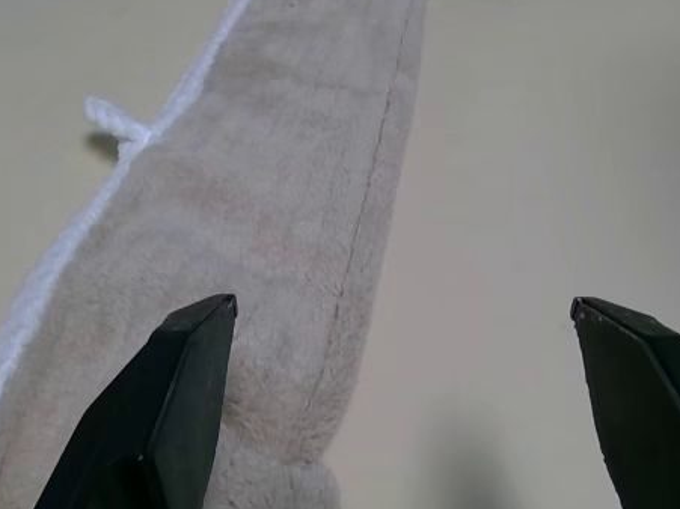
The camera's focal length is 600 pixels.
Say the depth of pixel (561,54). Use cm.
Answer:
31.5 cm or so.
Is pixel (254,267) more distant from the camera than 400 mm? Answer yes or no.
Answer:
no
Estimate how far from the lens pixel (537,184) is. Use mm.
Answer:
Approximately 247 mm.
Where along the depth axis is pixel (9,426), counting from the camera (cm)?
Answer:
It's 18.2 cm away.
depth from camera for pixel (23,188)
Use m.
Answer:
0.260 m, roughly.
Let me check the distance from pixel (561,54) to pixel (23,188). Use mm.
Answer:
Roughly 275 mm.
